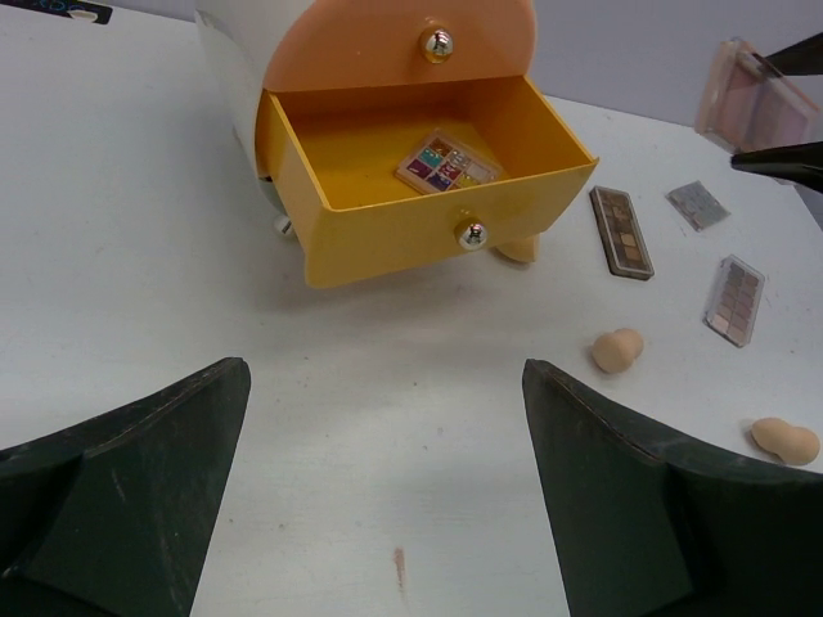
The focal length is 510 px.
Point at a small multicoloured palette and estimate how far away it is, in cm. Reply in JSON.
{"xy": [446, 162], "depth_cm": 42.7}
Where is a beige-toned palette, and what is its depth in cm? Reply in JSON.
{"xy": [733, 300], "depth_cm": 60.1}
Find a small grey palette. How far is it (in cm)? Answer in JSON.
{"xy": [697, 205], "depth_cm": 67.9}
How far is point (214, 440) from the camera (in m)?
0.125
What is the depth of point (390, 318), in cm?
46.1
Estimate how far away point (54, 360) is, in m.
0.365
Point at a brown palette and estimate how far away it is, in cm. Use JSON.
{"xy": [624, 232], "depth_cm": 60.5}
